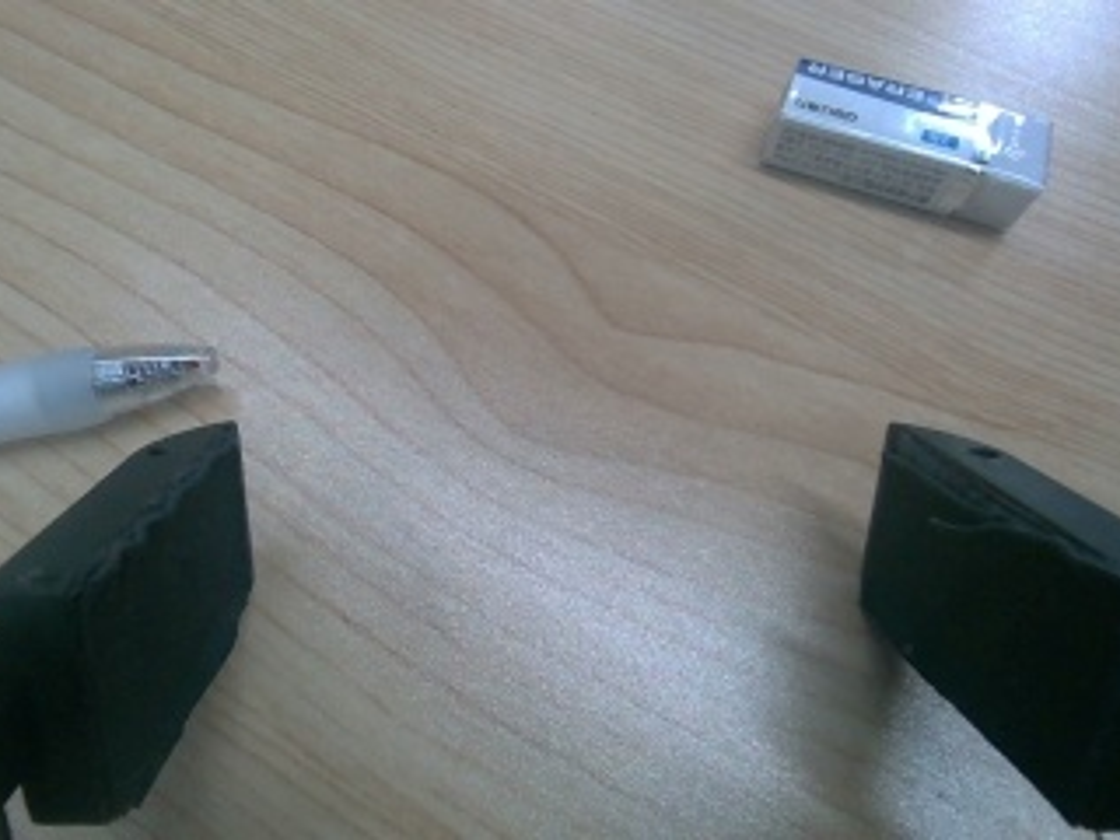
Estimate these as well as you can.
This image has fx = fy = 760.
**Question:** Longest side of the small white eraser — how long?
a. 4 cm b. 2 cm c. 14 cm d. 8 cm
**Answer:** a

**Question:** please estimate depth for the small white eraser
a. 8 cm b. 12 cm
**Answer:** b

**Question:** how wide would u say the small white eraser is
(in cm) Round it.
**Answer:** 2 cm.

